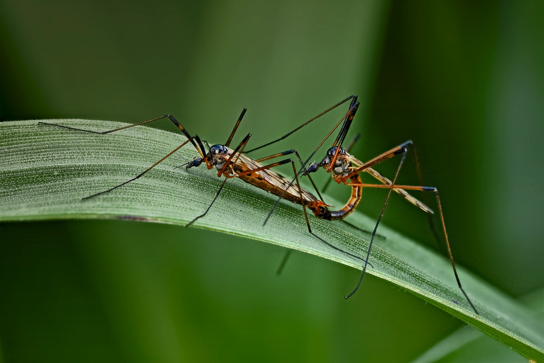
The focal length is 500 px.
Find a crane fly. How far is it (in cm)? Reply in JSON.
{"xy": [241, 171], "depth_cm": 5.0}
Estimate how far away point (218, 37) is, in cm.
5.4
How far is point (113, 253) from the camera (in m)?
0.038
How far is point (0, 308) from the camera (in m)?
0.036
